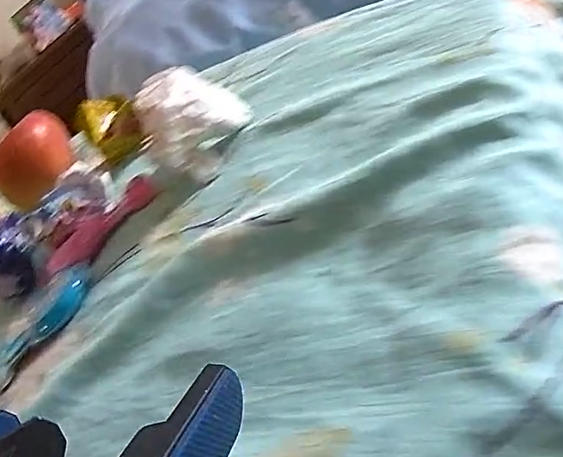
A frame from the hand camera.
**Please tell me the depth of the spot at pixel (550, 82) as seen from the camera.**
24.0cm

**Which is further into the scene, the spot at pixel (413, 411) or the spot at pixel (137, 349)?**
The spot at pixel (137, 349)

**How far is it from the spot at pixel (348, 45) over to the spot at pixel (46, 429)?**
29.2cm

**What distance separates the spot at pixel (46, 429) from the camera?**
16.9cm

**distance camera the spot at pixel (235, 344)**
20.7cm

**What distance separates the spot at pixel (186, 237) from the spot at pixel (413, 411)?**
17.9cm

